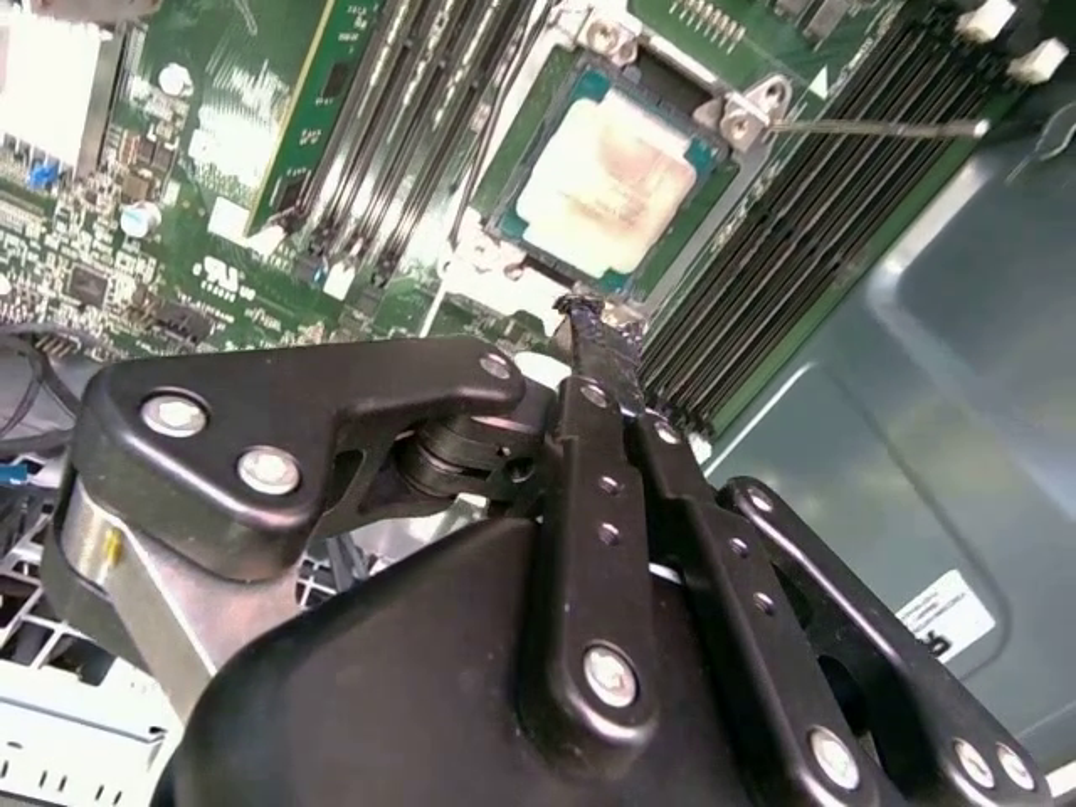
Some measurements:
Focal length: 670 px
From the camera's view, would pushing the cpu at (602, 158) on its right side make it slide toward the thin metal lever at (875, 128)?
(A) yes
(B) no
B
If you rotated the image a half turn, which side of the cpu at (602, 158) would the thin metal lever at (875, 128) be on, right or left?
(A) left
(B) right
A
